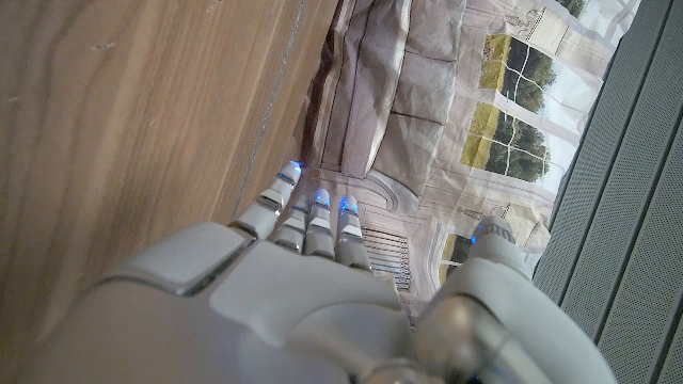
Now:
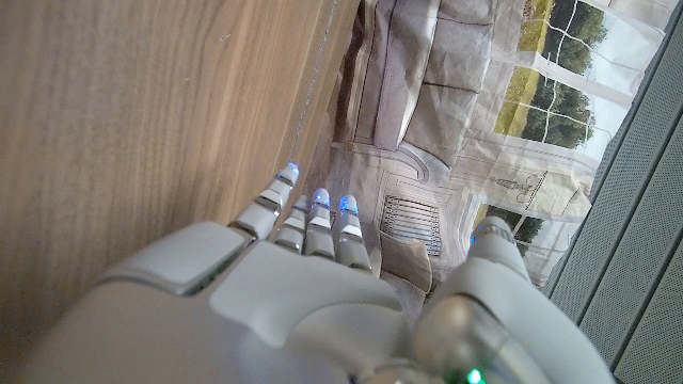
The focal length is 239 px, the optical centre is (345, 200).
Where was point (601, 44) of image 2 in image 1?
[551, 87]
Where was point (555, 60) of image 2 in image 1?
[513, 98]
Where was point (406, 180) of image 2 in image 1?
[373, 209]
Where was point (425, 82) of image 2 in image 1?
[393, 111]
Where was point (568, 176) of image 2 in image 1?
[529, 208]
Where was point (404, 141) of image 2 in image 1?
[373, 169]
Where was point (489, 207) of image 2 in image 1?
[457, 237]
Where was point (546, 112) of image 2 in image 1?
[507, 146]
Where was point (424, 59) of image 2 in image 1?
[392, 89]
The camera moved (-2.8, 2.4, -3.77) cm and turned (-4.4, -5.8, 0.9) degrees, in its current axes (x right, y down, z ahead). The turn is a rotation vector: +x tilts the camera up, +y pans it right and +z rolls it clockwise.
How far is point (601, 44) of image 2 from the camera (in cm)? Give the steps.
In image 1: (551, 87)
Lens distortion: small, but non-square pixels can throw off triangulation
Depth by eye ≈ 63.8 cm
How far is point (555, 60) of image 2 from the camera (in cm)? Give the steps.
In image 1: (513, 98)
Lens distortion: small, but non-square pixels can throw off triangulation
Depth by eye ≈ 61.1 cm
